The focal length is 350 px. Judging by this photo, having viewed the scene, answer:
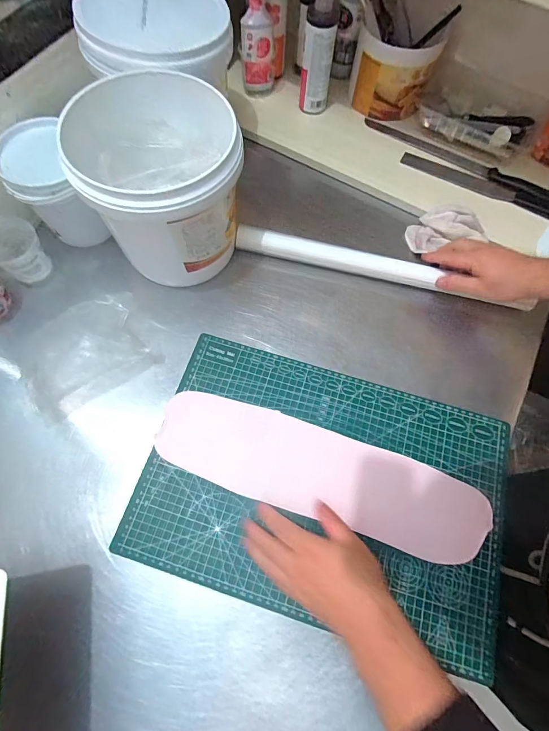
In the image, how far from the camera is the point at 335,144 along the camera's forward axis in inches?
25.23

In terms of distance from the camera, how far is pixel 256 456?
18.16 inches

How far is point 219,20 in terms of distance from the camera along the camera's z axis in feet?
1.566

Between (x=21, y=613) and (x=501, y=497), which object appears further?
(x=501, y=497)

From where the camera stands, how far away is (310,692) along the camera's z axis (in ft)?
1.216

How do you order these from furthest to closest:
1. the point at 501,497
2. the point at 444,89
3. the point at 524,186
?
the point at 444,89 → the point at 524,186 → the point at 501,497

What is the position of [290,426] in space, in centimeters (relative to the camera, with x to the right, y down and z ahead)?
(2.1, 8.1, 47.4)

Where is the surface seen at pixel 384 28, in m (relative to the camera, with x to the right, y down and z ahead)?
(0.203, -0.623, 0.655)

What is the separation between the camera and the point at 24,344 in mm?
500

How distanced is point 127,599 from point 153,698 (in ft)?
0.318

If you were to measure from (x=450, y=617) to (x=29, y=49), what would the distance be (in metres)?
0.855

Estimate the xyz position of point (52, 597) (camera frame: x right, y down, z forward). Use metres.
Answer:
(-0.250, 0.262, 0.400)

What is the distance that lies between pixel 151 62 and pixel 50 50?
0.563ft

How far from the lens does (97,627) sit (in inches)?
15.52

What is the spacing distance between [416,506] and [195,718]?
1.066 feet

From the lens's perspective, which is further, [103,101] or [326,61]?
[326,61]

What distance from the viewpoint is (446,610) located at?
1.313 feet

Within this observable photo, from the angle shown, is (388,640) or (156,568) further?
(156,568)

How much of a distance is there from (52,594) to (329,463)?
0.353 m

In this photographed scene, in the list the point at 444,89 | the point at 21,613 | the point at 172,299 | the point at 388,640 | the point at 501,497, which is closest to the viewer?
the point at 388,640

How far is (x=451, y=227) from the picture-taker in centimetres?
57.1

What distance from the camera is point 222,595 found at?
0.402 metres

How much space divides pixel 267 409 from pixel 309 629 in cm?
25.3
